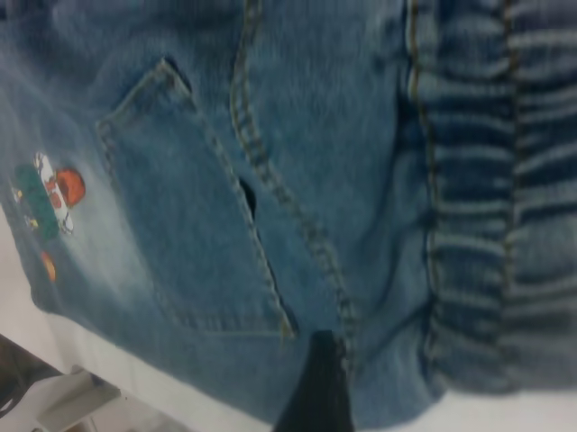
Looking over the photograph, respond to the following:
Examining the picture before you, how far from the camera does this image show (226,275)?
0.25 metres

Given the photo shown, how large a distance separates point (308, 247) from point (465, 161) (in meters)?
0.07

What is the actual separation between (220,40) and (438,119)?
85 millimetres

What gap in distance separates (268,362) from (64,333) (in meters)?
0.32

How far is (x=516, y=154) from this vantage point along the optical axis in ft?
0.44

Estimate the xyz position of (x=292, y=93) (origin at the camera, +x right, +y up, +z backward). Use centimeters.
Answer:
(0.3, 3.8, -16.5)

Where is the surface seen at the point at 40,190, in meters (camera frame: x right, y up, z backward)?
(-0.177, 0.022, -0.402)

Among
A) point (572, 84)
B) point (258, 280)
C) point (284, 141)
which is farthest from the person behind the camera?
point (258, 280)

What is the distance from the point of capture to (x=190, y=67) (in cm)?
20.4

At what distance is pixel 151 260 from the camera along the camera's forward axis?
302 millimetres

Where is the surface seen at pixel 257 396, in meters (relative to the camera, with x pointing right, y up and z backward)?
(-0.013, -0.087, -0.272)

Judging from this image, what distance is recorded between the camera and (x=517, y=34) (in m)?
0.12

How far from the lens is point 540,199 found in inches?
5.26

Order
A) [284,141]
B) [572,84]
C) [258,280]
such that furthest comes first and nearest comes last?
[258,280]
[284,141]
[572,84]

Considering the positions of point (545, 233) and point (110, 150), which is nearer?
point (545, 233)

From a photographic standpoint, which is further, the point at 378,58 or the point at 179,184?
the point at 179,184

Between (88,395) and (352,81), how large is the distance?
3518mm

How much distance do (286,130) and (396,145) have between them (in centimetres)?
3.8

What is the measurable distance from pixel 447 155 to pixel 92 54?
176 mm

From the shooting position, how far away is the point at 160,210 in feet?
0.90

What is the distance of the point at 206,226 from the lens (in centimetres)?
24.8

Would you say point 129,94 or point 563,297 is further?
point 129,94

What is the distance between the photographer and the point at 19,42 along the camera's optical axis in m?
0.29
